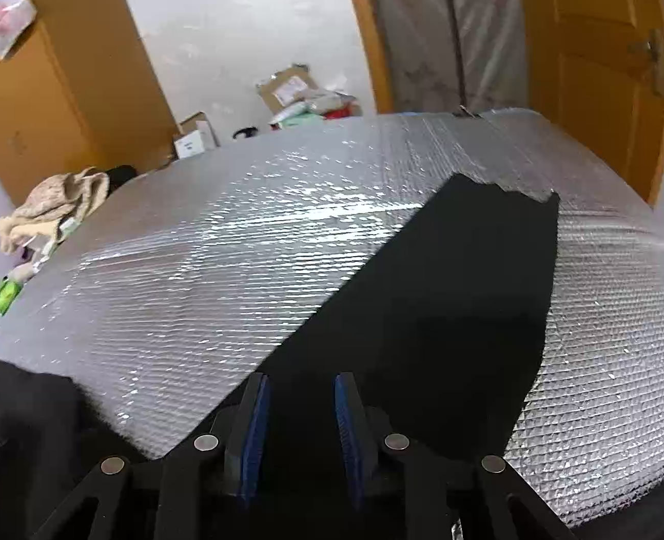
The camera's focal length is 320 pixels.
is pixel column 275, row 167 further away than 60 centimetres from cam
Return a boolean. false
is pixel column 414, row 48 further away than 52 centimetres from cam
Return a boolean. true
is pixel column 176, row 471 further away than 3 centimetres from cam
Return a boolean. true
is pixel column 354, row 47 further away than 60 centimetres from cam
Return a boolean. true
is pixel column 533, row 147 further away than 56 centimetres from cam
Return a boolean. false
